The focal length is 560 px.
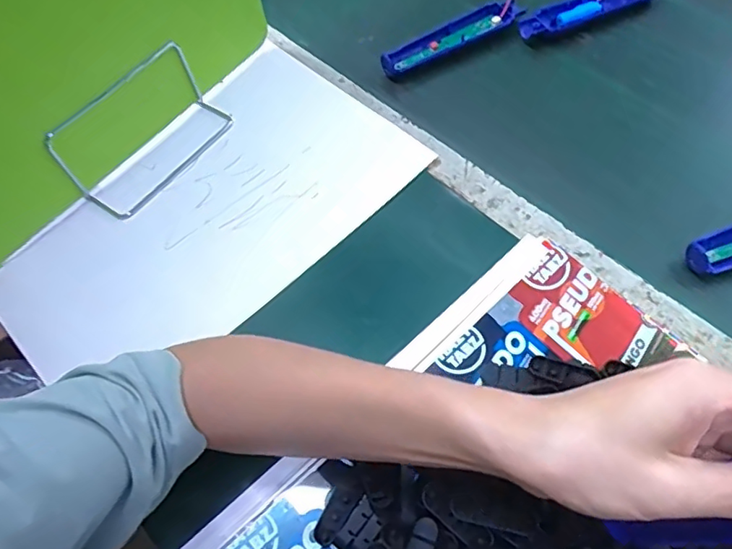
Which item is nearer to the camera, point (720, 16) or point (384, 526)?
point (384, 526)

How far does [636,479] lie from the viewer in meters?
0.219

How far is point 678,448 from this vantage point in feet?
0.731

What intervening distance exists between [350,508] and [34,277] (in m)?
0.342

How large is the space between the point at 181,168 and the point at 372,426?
35.7 centimetres

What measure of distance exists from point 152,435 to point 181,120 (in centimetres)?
36.1

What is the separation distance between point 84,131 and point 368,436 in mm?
433

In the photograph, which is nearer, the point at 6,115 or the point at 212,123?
the point at 6,115

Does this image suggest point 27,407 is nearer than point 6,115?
Yes

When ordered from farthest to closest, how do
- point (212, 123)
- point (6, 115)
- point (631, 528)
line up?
point (212, 123), point (6, 115), point (631, 528)

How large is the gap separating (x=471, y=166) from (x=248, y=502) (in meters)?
0.338

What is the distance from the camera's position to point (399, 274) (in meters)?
0.455

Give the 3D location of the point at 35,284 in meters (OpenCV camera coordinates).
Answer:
(-0.284, 0.008, 0.497)

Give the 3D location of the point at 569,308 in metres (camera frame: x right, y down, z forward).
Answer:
(0.155, 0.026, 0.416)

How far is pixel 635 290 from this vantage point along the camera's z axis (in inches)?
17.14

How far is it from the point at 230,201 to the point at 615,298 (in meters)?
0.340

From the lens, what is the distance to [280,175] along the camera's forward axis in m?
0.524

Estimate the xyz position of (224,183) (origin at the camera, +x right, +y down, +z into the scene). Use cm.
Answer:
(-13.1, -8.5, 52.8)

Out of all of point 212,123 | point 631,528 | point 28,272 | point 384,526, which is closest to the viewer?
point 631,528

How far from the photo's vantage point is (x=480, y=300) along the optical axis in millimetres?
433

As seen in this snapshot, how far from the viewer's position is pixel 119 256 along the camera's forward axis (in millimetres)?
507

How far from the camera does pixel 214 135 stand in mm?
554
